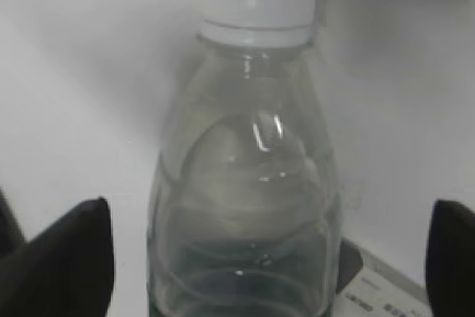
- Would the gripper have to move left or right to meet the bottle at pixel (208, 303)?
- Left
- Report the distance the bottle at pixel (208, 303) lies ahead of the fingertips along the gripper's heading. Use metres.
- 0.028 m
